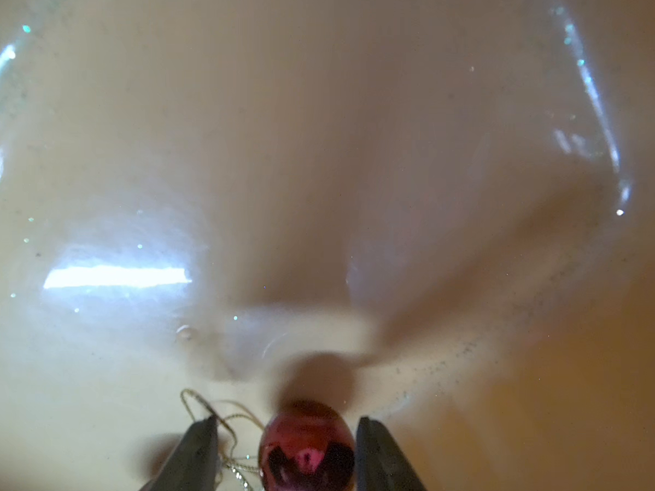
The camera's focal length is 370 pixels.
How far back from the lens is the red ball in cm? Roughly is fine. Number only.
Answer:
10
